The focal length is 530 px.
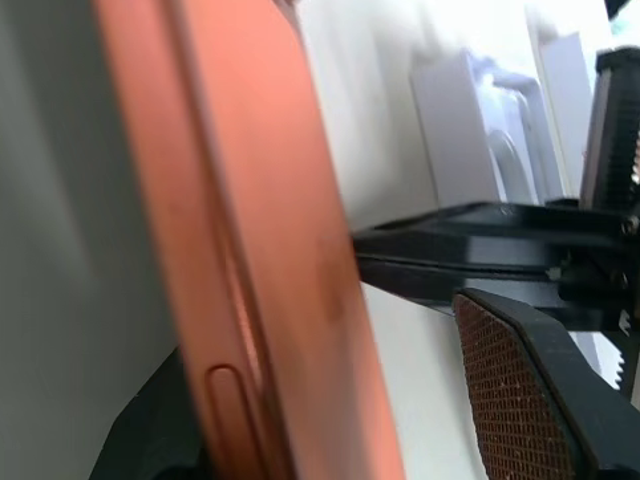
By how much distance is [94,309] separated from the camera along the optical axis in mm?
81

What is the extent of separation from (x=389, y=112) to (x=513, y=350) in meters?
0.123

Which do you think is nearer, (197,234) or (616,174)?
(197,234)

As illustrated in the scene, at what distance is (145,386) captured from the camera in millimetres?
74

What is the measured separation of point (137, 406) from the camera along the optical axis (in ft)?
0.230

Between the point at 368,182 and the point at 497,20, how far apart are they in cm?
19.3

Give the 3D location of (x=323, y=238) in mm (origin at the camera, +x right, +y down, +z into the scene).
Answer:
(1, 0, 107)

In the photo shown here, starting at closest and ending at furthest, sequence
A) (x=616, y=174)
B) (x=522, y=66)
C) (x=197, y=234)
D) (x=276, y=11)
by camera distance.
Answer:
(x=197, y=234) < (x=276, y=11) < (x=616, y=174) < (x=522, y=66)

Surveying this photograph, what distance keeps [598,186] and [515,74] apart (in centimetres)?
10.0

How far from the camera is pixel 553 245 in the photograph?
13.4 cm

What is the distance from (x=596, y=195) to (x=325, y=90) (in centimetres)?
8.7

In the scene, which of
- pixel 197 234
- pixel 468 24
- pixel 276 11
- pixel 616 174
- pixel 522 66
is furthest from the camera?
pixel 522 66

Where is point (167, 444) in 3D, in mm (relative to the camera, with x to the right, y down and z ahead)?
(-18, 25, 61)

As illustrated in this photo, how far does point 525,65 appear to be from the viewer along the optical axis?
0.326 metres

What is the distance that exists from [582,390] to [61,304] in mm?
73

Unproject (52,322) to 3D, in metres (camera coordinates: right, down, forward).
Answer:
(-0.039, 0.012, 0.075)

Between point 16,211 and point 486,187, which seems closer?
point 16,211

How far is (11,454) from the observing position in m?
0.068

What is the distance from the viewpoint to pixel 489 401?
86mm

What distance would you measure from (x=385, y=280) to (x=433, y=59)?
0.406 feet

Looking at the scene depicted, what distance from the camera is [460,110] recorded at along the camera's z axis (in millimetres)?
195

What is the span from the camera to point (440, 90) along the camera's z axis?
0.650ft
